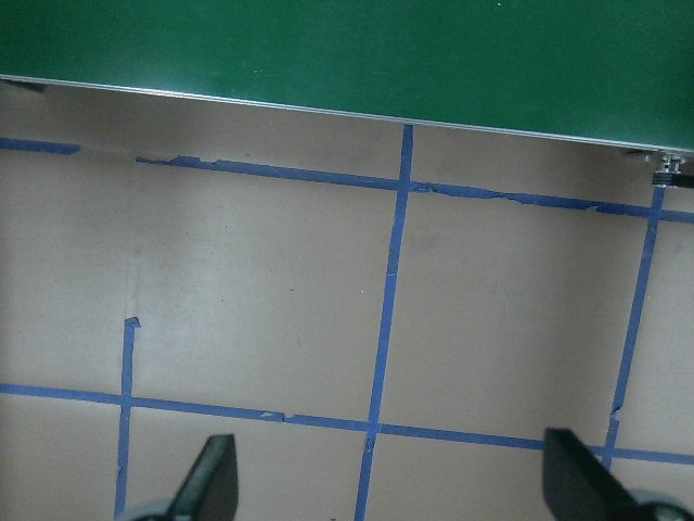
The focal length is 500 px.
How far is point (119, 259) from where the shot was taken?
1.578 feet

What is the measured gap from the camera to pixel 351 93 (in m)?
0.388

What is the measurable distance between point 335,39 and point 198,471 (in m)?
0.343

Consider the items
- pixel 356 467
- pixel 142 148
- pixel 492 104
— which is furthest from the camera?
pixel 356 467

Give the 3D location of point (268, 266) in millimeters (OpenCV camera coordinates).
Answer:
(-80, 6, 481)

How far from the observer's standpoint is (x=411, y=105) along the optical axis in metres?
0.389

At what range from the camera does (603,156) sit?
0.467 m

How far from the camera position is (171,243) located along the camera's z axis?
1.571 feet

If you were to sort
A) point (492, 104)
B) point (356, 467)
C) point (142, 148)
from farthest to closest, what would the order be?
1. point (356, 467)
2. point (142, 148)
3. point (492, 104)

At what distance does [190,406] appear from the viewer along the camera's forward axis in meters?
0.500

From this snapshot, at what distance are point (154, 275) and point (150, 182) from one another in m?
0.088

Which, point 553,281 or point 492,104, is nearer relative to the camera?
point 492,104

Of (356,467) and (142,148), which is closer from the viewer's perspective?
(142,148)

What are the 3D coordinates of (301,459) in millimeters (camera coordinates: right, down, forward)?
(-50, 202, 508)

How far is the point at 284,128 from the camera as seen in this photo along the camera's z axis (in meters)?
0.464

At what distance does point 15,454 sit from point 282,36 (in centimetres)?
48.6

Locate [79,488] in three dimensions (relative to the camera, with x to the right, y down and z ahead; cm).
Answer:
(-28.0, 23.6, 51.3)

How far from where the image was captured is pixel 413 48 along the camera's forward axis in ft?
1.266

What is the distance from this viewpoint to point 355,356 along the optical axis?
49.3 centimetres

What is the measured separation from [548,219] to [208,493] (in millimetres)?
429

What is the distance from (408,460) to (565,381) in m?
0.176

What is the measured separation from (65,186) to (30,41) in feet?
0.443

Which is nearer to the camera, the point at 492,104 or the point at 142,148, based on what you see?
the point at 492,104
